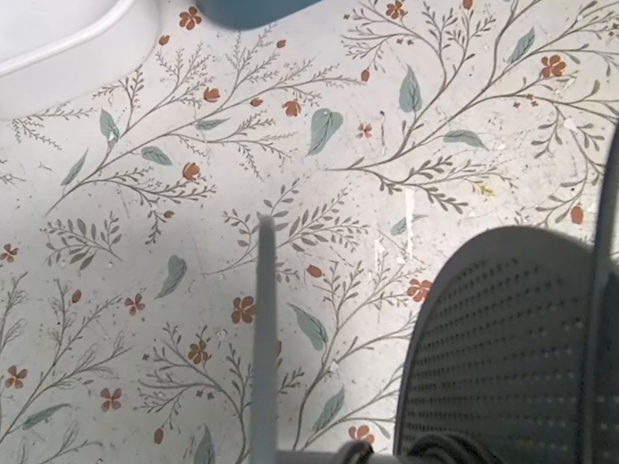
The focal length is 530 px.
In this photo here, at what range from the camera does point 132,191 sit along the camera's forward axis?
0.34m

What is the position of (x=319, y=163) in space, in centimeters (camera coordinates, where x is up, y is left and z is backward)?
(4.0, -0.4, -34.8)

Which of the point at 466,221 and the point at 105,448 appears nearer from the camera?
the point at 105,448

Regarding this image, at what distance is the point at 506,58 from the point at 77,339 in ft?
1.05

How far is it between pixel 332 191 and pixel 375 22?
0.12 metres

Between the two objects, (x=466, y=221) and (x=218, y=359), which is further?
(x=466, y=221)

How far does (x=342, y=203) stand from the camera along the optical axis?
34.0 cm

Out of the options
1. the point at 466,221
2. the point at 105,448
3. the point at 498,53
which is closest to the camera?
the point at 105,448

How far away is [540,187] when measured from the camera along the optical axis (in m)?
0.34

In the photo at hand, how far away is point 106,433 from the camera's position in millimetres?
298

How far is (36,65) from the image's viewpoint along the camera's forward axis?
0.985 feet

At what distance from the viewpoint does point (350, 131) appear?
354 mm

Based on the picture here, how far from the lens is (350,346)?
0.31 m

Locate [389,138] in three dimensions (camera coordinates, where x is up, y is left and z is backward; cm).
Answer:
(5.4, -4.9, -35.2)

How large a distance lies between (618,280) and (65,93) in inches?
13.14

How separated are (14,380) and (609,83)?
1.337 feet

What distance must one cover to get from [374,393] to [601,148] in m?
0.20

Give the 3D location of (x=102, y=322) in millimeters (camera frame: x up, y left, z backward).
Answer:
(-53, 128, -317)

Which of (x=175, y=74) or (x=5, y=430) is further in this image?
(x=175, y=74)

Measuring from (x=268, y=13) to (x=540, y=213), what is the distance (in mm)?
207

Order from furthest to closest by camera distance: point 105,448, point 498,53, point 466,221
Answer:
1. point 498,53
2. point 466,221
3. point 105,448

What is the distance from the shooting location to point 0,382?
12.06 inches

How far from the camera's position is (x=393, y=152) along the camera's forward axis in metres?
0.35
